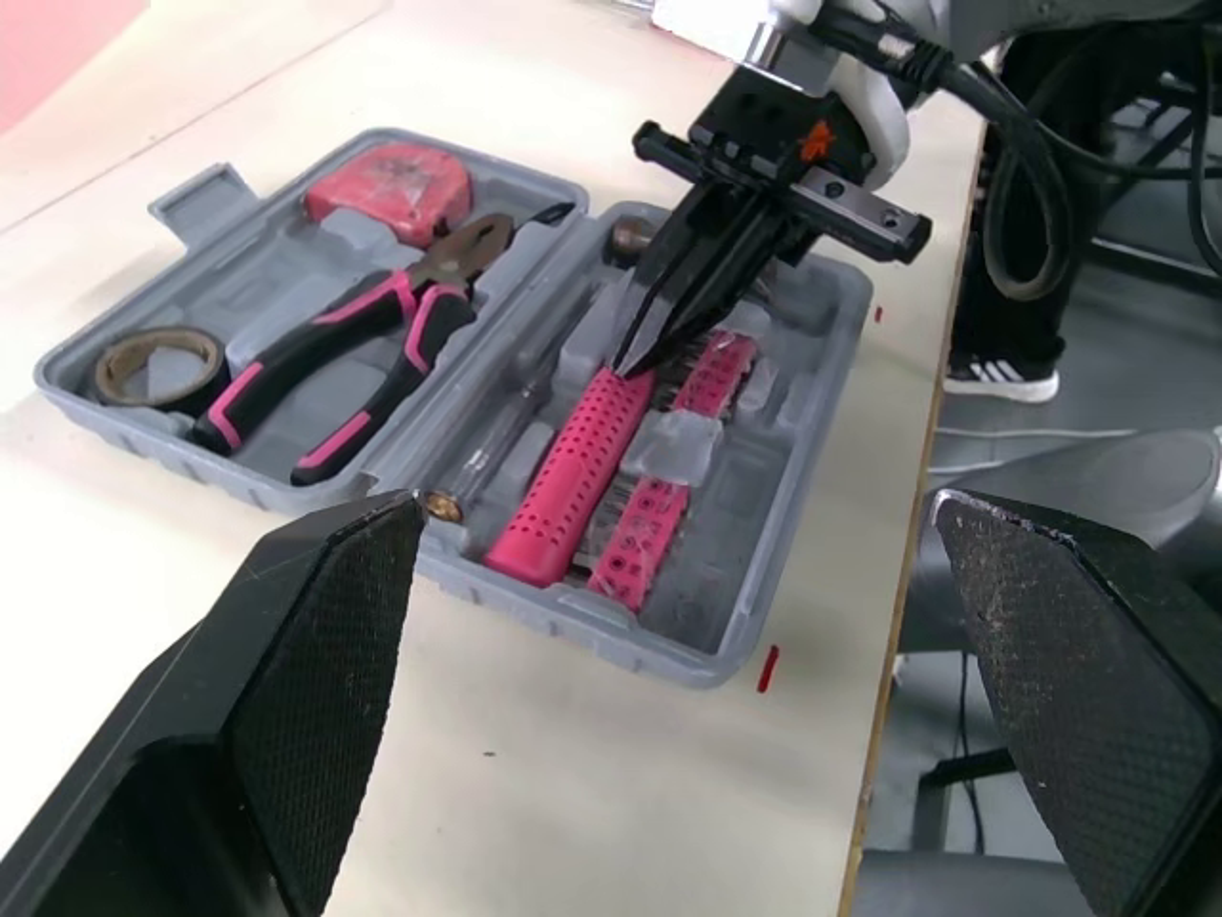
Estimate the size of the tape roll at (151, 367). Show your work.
Physical size ≈ 4.3 cm
Edge pixels: (99, 361), (230, 376)
Apparent size = √((230 - 99)² + (376 - 361)²) = 132 px
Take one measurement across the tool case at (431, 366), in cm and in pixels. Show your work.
Physical size ≈ 24.6 cm
Edge pixels: (159, 276), (807, 490)
Apparent size = √((807 - 159)² + (490 - 276)²) = 682 px
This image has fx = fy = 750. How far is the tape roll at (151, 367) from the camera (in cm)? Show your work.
Depth = focal length × physical size / apparent size = 750 × 4.3 / 132 = 24.4 cm
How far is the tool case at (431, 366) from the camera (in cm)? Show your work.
Depth = focal length × physical size / apparent size = 750 × 24.6 / 682 = 27.1 cm
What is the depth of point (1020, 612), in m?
0.08
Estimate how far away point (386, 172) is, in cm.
32.9
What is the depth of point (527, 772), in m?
0.19
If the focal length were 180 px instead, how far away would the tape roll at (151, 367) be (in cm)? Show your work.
Depth = focal length × physical size / apparent size = 180 × 4.3 / 132 = 5.9 cm
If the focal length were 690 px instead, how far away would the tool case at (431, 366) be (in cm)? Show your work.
Depth = focal length × physical size / apparent size = 690 × 24.6 / 682 = 24.9 cm
